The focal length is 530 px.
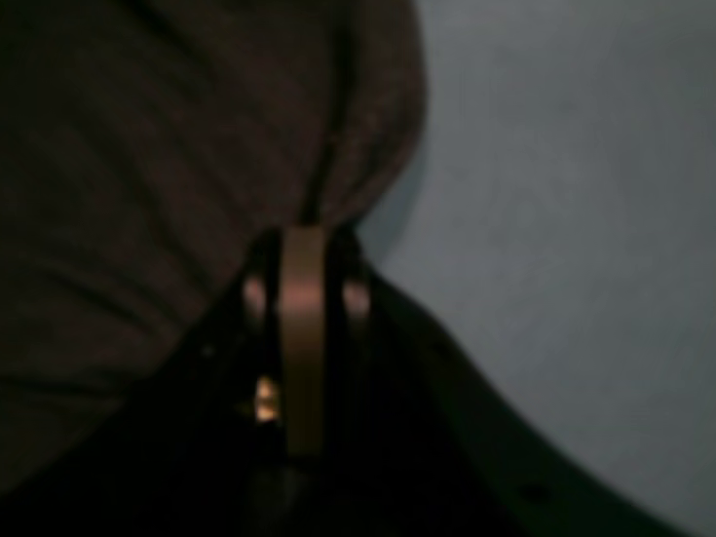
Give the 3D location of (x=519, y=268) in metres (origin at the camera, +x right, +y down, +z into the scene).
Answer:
(0.035, 0.000, 0.119)

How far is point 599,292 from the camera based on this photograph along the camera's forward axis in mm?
115

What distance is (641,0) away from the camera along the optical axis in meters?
0.12

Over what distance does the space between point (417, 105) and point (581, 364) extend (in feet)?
0.22

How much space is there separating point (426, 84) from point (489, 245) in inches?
1.60

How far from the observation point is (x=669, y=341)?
0.11 m

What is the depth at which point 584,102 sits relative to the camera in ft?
0.40

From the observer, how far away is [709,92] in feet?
0.38

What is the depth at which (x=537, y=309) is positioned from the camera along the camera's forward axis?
0.12 metres

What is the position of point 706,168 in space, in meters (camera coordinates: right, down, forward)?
(0.071, -0.020, 0.115)

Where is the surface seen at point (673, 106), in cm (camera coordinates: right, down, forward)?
(6.5, -3.3, 11.8)

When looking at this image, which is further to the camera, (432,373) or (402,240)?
(402,240)

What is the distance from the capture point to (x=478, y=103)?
0.410 ft

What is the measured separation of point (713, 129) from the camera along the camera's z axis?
4.55 inches

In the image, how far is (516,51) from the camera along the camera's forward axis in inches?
4.93

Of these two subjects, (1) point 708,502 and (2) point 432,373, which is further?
(1) point 708,502

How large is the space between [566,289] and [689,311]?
2.3 cm

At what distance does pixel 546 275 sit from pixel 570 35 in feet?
0.17
